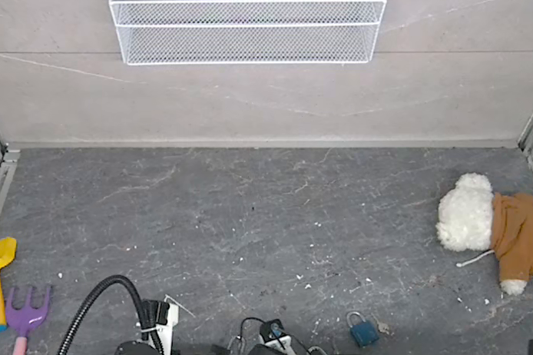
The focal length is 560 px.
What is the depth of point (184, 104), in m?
1.181
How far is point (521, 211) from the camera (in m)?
0.997
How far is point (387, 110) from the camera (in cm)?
120.6
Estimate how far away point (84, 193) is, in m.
1.153
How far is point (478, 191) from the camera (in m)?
1.036
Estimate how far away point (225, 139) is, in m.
1.258
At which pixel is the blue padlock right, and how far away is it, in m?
(365, 333), 0.944 m
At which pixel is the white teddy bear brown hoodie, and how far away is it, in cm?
(527, 241), 97.8 cm
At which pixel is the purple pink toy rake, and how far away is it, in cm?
(31, 316), 95.7 cm
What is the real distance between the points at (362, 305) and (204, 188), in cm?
39.5
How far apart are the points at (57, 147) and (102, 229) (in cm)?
27.0
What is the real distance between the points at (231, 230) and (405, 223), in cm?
34.3
